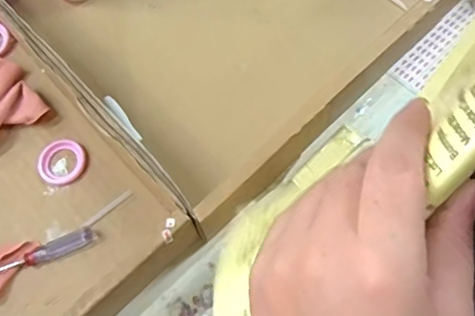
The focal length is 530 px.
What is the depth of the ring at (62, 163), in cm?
43.2
